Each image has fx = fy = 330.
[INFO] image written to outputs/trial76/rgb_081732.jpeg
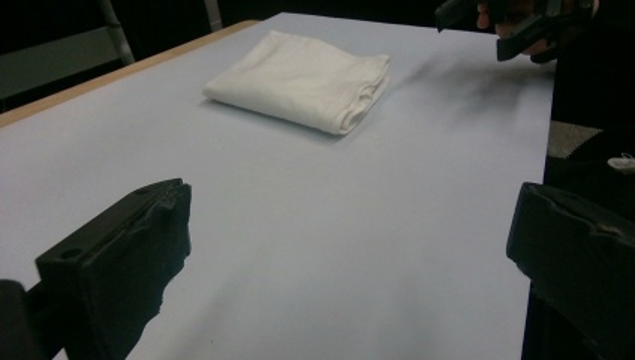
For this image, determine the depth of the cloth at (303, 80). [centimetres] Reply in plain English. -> Measured from the camera, the cloth at (303, 80) is 33.8 cm away.
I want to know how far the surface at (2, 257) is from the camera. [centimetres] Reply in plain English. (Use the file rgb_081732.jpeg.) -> The distance from the camera to the surface at (2, 257) is 21.2 cm.
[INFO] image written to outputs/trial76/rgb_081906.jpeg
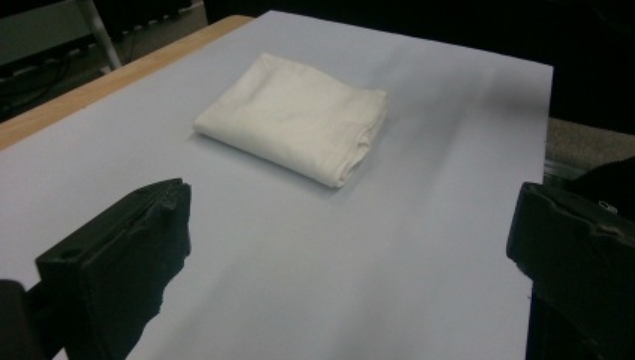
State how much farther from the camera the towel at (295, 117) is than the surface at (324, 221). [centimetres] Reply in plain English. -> The distance from the camera to the towel at (295, 117) exceeds that to the surface at (324, 221) by 5.5 cm.
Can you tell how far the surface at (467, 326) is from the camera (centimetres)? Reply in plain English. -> From the lens, the surface at (467, 326) is about 21.4 cm away.
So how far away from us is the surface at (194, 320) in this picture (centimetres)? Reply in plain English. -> The surface at (194, 320) lies at roughly 21.6 cm from the camera.
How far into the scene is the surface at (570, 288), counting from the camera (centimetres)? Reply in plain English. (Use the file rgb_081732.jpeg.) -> The range from the camera to the surface at (570, 288) is 7.0 cm.
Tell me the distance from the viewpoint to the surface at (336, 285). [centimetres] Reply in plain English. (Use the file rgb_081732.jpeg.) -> The camera sees the surface at (336, 285) at a depth of 18.8 cm.
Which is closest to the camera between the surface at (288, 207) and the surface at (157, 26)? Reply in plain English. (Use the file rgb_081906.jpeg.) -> Between the surface at (157, 26) and the surface at (288, 207), the nearer to the camera turns out to be the surface at (288, 207).
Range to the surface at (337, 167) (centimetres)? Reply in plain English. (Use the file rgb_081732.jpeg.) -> The camera is separated from the surface at (337, 167) by 27.2 cm.
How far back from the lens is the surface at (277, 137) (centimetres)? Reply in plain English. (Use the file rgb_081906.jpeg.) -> Relative to the camera, the surface at (277, 137) sits at a depth of 30.9 cm.
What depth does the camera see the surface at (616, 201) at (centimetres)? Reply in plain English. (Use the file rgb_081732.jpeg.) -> Seen from the camera, the surface at (616, 201) lies at a depth of 25.3 cm.
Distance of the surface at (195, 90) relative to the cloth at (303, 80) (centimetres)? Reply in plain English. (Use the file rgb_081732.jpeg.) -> The cloth at (303, 80) and the surface at (195, 90) sit about 14.8 cm from each other.
